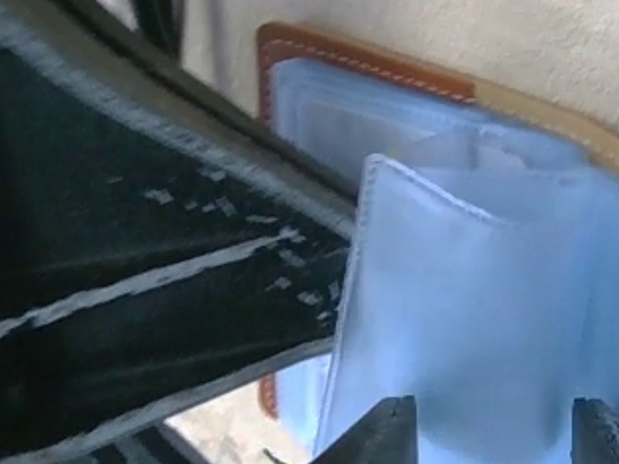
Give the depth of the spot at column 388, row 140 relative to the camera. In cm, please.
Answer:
16.6
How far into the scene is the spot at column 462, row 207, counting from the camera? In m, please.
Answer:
0.136
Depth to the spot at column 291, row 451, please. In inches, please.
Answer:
9.8
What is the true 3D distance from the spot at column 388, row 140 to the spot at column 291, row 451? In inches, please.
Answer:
4.6
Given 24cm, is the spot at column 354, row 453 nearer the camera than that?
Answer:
Yep
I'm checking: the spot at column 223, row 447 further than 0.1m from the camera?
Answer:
Yep
